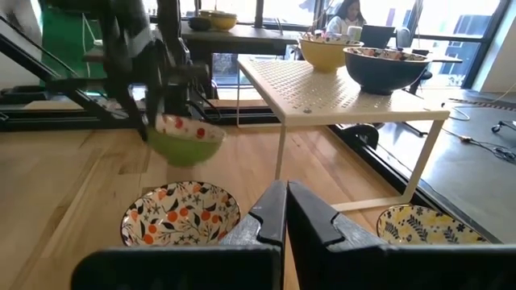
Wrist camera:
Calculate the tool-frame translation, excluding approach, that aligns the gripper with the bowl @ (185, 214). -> Left by 0.107 m and down by 0.140 m
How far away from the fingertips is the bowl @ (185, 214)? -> Approximately 0.251 m
